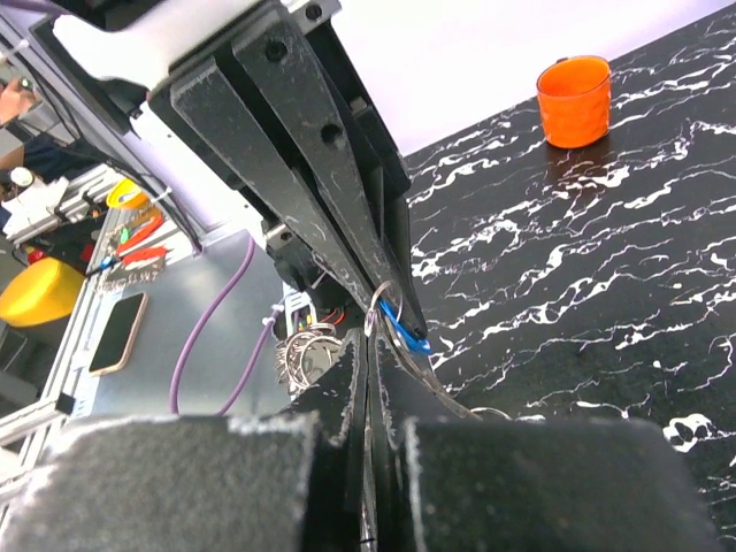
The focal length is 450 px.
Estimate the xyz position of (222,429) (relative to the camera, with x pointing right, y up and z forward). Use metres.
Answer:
(-0.012, -0.011, 0.035)

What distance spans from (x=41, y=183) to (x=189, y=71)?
1.360 meters

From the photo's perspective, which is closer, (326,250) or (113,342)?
(326,250)

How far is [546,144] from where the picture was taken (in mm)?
635

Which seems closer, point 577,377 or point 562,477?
point 562,477

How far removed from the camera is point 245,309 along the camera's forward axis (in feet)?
2.187

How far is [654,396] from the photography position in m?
0.388

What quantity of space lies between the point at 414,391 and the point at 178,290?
75.0cm

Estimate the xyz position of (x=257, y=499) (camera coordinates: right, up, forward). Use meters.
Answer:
(-0.010, -0.018, 0.038)

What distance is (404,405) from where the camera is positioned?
0.085 m

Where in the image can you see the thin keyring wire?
(374, 301)

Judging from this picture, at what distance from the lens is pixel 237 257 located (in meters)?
0.757

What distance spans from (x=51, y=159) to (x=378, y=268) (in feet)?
4.743

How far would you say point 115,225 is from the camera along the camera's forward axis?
1018mm

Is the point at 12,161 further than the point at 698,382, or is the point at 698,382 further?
the point at 12,161

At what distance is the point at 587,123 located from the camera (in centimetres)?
57.4

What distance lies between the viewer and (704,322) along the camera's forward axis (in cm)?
40.8

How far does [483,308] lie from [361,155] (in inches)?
14.70
